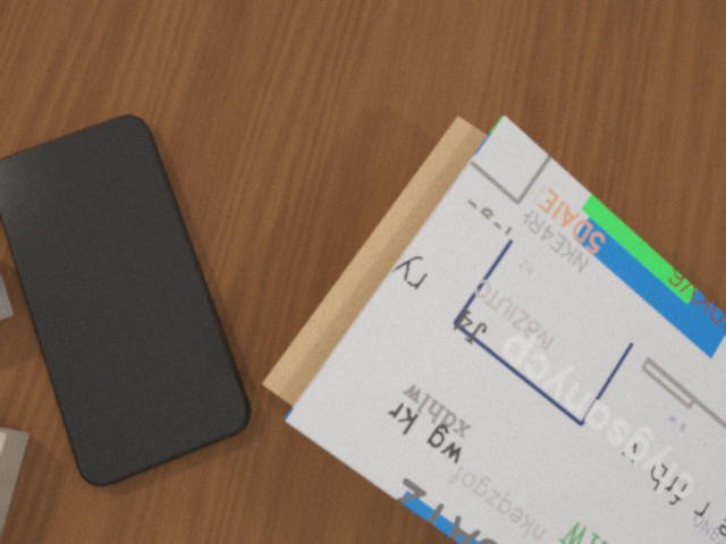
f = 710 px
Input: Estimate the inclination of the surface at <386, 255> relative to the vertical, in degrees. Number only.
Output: 90
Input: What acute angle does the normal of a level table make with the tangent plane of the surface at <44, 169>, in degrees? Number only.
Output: 90
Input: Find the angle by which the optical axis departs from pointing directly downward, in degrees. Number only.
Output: 12
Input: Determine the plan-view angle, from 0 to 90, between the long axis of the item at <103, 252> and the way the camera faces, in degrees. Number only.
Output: 26
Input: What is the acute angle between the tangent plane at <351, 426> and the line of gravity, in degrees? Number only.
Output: 71
